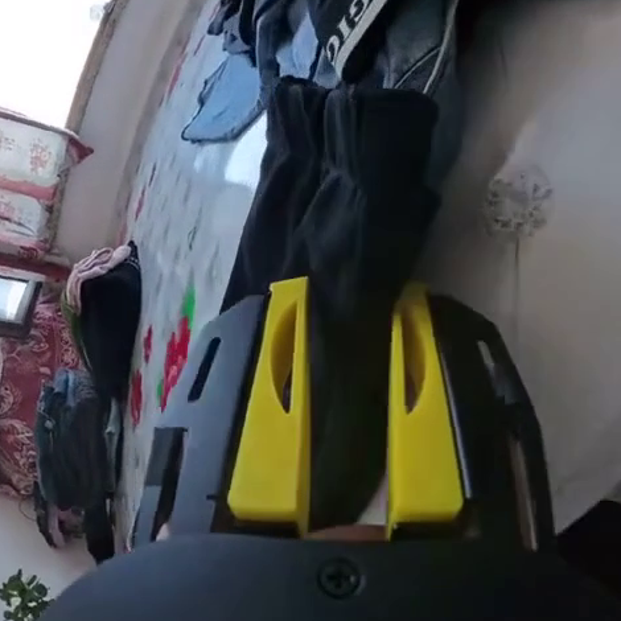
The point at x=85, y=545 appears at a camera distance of 5 feet.
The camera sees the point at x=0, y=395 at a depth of 5 feet.
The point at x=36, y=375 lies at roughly 5 feet from the camera.
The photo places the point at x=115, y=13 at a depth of 4 feet.
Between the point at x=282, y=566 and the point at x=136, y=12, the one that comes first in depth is the point at x=282, y=566.
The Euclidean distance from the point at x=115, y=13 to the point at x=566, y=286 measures 7 feet.
